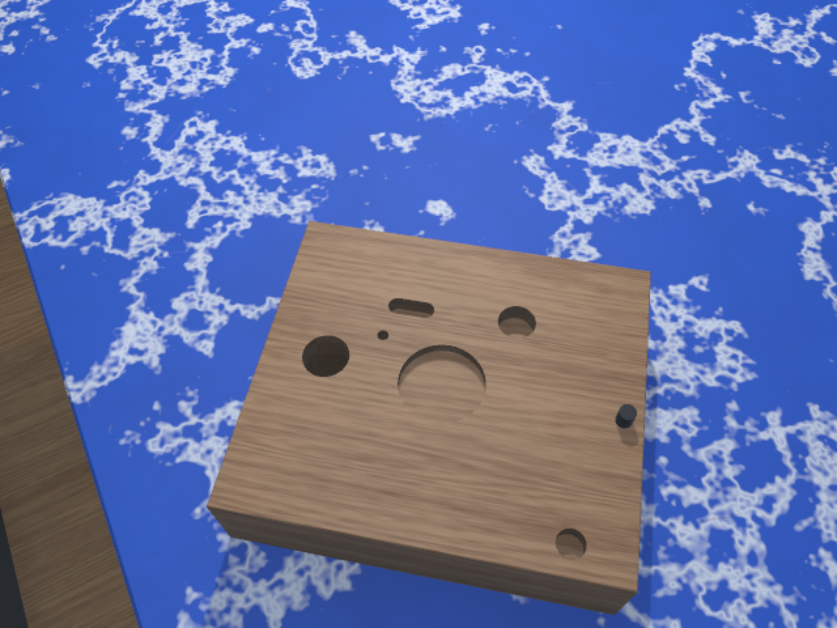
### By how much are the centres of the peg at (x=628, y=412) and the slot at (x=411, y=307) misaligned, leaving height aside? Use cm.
About 11 centimeters

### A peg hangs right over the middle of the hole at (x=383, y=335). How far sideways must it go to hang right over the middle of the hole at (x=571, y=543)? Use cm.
About 13 centimeters

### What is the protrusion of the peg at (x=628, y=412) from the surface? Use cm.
About 1 centimeter

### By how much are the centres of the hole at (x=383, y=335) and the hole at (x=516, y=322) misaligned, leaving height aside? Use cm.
About 7 centimeters

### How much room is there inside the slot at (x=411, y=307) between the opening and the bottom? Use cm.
About 1 centimeter

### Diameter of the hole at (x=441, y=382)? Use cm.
About 4 centimeters

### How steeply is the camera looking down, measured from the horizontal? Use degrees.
About 57°

